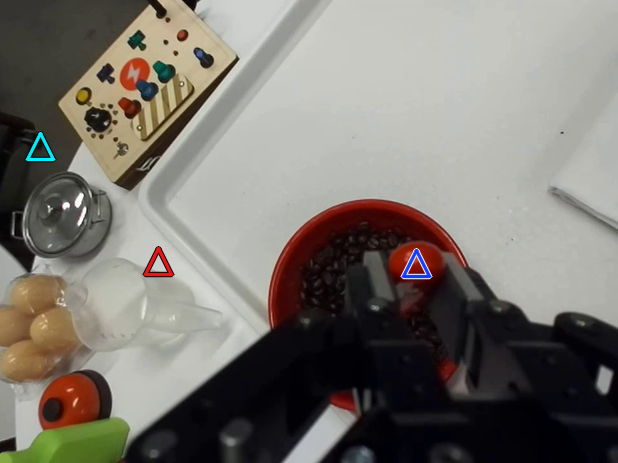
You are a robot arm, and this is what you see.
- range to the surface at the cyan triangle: 159.1 cm
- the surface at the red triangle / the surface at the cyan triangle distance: 134.7 cm
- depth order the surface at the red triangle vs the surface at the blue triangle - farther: the surface at the red triangle
